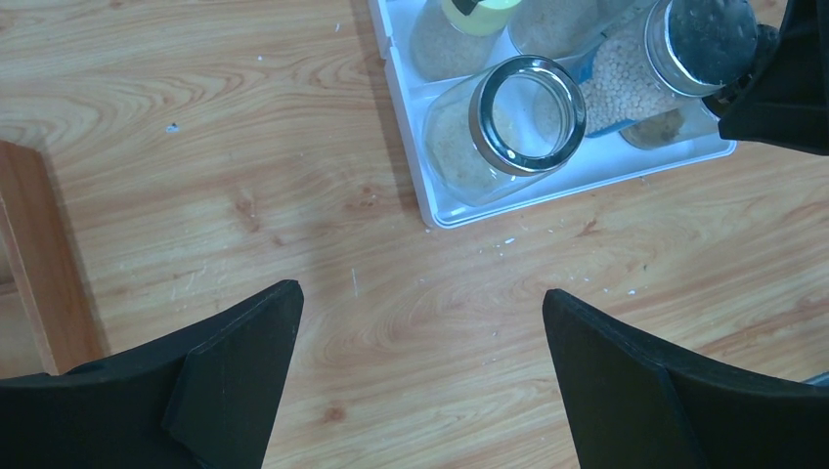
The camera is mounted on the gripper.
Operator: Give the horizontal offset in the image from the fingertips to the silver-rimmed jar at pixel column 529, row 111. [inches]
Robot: Something like 2.4 in right.
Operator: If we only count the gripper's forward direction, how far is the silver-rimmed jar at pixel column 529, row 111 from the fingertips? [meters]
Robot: That'd be 0.136 m.
